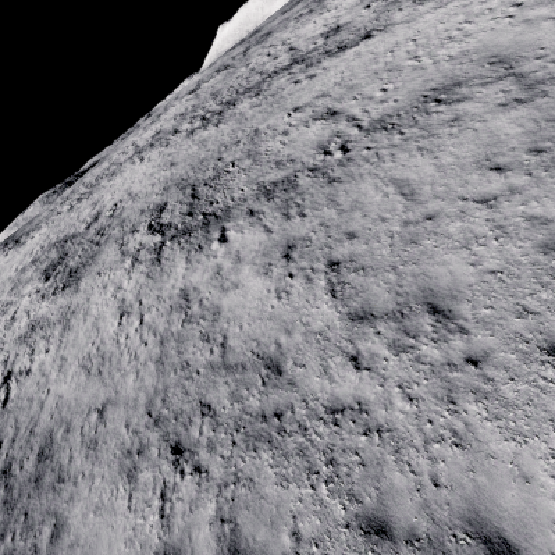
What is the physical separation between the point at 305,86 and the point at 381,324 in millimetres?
18622

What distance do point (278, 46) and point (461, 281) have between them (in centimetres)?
3804

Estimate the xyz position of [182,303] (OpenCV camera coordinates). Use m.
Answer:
(-3.22, 0.79, 15.58)

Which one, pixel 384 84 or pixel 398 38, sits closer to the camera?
pixel 384 84

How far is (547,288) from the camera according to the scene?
7.97 m

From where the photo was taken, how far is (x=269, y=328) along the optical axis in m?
11.9

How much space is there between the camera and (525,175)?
9.85 meters

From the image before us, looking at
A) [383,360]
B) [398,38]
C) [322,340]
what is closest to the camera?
[383,360]

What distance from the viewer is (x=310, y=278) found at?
12.2 meters

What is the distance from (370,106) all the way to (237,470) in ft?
45.2

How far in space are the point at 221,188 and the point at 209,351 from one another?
34.3 feet

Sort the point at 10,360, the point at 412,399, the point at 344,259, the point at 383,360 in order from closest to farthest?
1. the point at 412,399
2. the point at 383,360
3. the point at 344,259
4. the point at 10,360

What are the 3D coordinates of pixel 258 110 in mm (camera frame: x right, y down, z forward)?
(-1225, -10678, 27051)

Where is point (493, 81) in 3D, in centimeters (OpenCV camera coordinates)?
(667, -609, 1289)

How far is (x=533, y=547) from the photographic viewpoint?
6.09 metres

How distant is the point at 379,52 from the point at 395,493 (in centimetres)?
1956

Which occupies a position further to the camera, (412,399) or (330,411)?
(330,411)

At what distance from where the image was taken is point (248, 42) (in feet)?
219

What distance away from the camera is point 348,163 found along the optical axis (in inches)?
594

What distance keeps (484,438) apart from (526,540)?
1.34 m

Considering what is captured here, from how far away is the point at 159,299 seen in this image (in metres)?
16.9

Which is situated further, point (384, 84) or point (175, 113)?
point (175, 113)

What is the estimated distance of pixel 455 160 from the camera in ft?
38.3
